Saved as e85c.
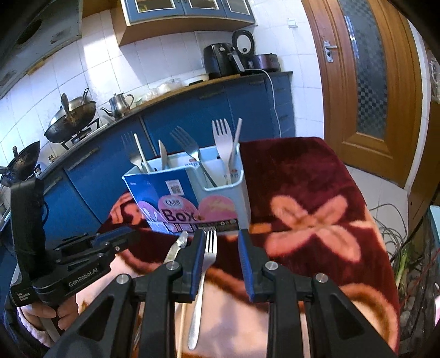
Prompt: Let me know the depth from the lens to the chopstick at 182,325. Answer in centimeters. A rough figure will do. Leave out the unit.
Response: 15

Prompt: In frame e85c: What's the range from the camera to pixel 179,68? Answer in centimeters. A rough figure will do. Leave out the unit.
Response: 102

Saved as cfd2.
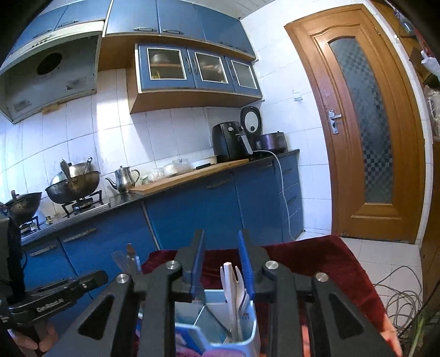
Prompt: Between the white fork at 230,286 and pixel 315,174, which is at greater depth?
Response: pixel 315,174

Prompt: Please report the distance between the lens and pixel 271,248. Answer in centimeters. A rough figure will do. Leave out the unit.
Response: 41

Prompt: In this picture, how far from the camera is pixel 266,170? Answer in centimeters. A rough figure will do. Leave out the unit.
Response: 105

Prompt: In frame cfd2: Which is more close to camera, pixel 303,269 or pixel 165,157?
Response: pixel 303,269

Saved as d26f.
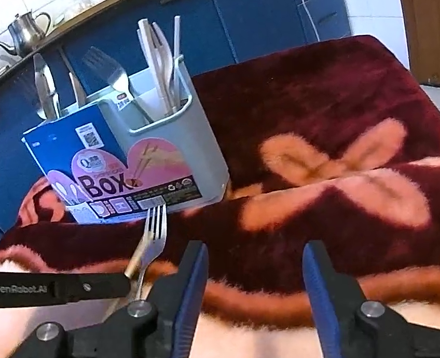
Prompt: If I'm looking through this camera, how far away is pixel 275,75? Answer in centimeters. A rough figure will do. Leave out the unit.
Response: 43

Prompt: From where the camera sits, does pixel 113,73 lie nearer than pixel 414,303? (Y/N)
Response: N

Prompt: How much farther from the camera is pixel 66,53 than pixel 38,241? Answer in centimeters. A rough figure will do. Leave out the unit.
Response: 31

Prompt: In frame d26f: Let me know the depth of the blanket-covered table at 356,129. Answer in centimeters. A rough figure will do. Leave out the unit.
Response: 28

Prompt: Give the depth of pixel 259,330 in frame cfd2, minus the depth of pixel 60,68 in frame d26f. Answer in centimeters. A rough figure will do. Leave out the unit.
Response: -46

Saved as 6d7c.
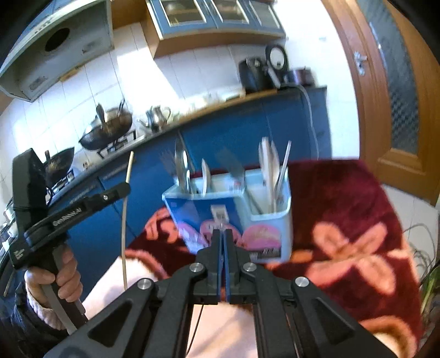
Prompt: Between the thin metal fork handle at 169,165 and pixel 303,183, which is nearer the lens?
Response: thin metal fork handle at 169,165

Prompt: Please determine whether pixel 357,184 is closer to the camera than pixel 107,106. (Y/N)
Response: Y

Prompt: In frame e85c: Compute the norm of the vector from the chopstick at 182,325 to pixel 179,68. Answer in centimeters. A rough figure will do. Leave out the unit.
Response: 143

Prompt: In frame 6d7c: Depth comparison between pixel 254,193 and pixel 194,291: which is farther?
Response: pixel 254,193

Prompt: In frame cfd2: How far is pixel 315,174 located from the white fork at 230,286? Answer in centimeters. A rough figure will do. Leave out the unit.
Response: 136

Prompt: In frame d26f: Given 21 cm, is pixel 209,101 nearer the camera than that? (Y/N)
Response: N

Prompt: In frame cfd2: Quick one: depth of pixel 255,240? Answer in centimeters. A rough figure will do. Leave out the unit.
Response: 100

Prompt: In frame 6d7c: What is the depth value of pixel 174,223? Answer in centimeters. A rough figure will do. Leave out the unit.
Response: 39

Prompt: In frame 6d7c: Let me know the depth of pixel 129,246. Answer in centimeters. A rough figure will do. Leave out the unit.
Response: 36

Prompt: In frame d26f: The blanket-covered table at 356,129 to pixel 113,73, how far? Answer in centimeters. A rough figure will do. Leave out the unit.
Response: 24

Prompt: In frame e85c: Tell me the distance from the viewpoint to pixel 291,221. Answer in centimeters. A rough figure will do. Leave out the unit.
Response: 26

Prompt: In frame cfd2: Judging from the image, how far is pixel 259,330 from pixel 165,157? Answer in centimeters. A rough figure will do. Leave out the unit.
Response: 116

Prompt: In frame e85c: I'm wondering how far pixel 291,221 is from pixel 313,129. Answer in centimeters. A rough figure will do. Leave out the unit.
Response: 137

